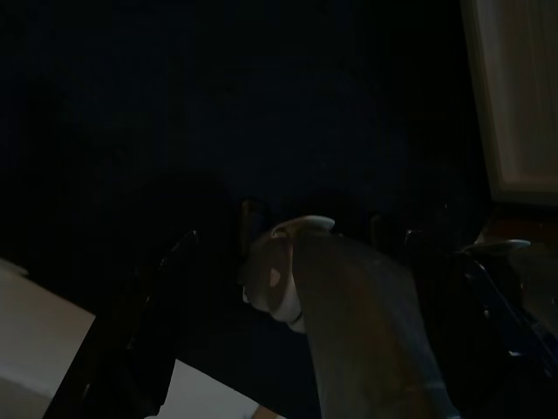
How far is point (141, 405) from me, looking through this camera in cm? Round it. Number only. 7
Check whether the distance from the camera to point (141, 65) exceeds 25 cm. Yep.
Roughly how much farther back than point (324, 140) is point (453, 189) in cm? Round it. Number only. 12
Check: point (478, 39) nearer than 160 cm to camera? Yep.
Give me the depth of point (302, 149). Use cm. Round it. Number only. 65
